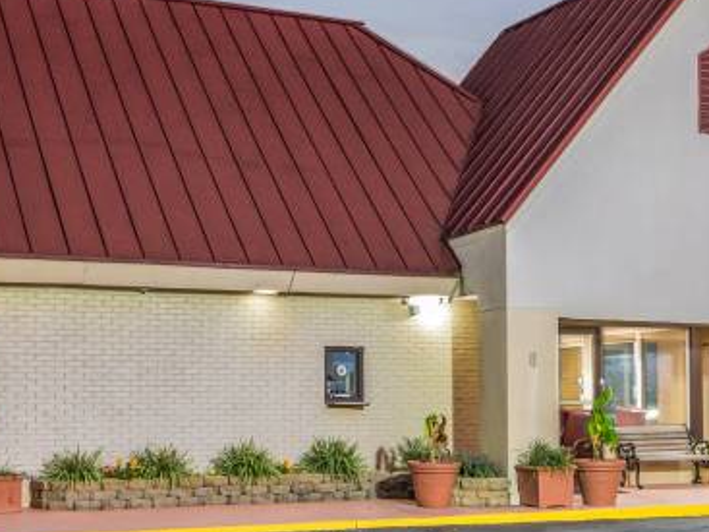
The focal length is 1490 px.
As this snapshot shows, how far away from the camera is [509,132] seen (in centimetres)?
2815

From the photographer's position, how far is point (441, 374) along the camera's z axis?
26.2 metres

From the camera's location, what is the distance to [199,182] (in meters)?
25.0

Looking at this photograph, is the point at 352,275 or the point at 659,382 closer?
the point at 352,275

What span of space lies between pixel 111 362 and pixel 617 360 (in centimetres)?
1299

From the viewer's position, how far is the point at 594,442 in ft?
83.8

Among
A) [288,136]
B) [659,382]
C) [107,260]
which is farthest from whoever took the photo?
[659,382]

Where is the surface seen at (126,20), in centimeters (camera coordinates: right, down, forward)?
(-434, -467, 2796)

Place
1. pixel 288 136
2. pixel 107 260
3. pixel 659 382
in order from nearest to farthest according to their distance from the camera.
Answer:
pixel 107 260 → pixel 288 136 → pixel 659 382

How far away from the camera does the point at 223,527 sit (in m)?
20.4

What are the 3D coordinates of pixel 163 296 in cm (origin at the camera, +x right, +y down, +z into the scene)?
(-309, 49, 2405)

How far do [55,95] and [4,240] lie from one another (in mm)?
4196

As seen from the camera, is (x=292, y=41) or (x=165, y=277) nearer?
(x=165, y=277)

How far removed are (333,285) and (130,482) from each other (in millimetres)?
4580

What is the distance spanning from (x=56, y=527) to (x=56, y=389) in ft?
11.1

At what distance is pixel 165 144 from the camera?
1007 inches

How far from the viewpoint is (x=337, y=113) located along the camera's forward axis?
93.5 ft

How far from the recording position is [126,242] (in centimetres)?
2303

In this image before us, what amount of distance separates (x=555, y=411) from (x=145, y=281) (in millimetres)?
7166

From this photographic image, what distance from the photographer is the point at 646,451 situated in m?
31.0

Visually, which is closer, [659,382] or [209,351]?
[209,351]

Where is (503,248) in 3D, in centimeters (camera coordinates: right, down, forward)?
(245, -30, 2470)

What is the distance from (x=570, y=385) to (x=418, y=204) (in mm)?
6333
